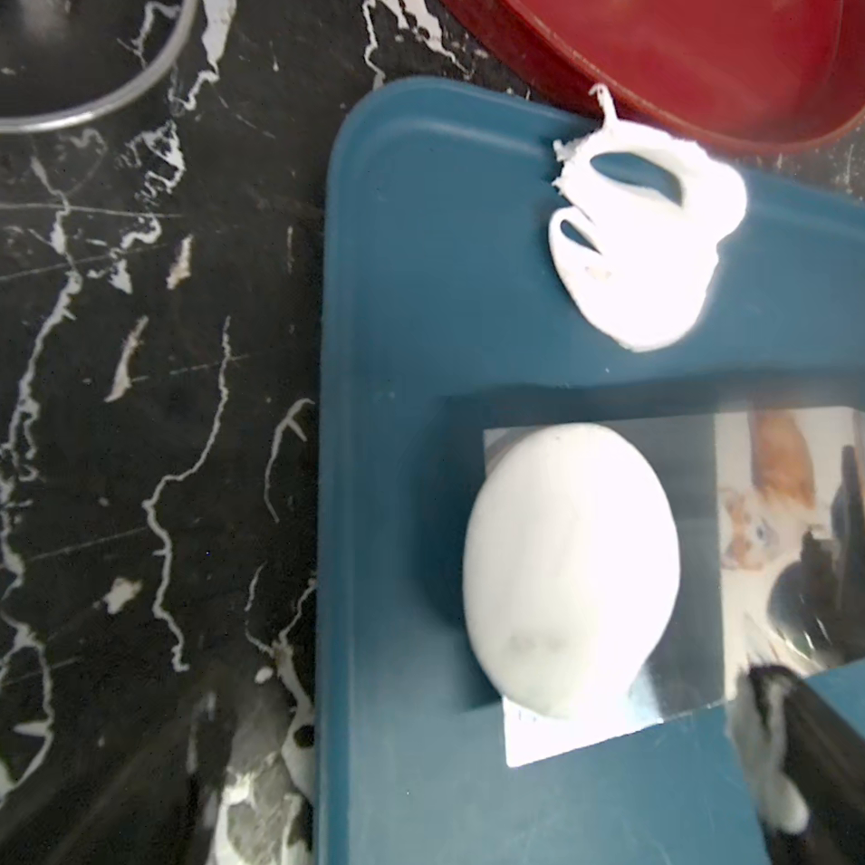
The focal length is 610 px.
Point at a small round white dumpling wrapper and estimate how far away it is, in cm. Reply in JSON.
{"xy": [574, 539], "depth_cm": 13.0}
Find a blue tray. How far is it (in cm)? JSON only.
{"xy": [864, 305], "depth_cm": 26.7}
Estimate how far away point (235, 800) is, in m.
0.13
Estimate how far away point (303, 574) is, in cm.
14.4
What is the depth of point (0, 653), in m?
0.12
